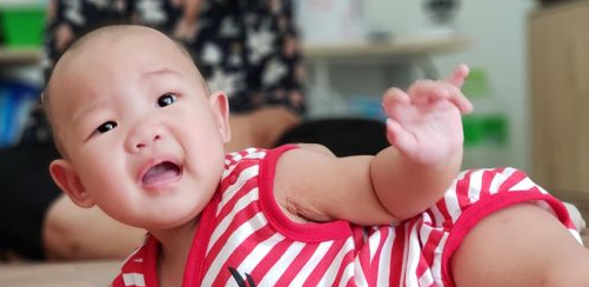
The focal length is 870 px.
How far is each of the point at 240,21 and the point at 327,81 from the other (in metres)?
1.07

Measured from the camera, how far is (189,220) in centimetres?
65

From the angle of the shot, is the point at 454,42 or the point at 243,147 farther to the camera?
the point at 454,42

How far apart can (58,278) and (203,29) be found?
711mm

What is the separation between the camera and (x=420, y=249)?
620 mm

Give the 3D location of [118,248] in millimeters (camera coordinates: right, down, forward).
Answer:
(-238, 142, 1174)

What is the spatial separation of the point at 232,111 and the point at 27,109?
1.09m

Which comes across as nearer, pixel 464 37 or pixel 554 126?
pixel 554 126

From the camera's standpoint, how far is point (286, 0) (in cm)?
168

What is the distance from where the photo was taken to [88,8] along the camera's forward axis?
1594mm

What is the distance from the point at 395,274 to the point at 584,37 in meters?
1.59

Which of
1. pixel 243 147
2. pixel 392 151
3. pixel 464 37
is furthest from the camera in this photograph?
pixel 464 37

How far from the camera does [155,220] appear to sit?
0.60 metres

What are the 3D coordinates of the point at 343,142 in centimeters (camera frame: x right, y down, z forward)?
(7, 0, 124)

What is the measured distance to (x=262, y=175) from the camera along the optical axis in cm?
64

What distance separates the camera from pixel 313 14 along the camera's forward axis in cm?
245

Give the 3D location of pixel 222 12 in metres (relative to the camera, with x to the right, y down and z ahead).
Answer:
(-0.13, -0.25, 1.63)

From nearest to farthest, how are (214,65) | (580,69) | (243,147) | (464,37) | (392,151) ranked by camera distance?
1. (392,151)
2. (243,147)
3. (214,65)
4. (580,69)
5. (464,37)

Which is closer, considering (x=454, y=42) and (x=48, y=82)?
(x=48, y=82)

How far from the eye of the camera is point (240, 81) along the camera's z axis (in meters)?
1.62

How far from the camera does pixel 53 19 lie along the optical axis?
5.18 feet

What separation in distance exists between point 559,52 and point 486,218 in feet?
5.47

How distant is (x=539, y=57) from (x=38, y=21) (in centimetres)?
134
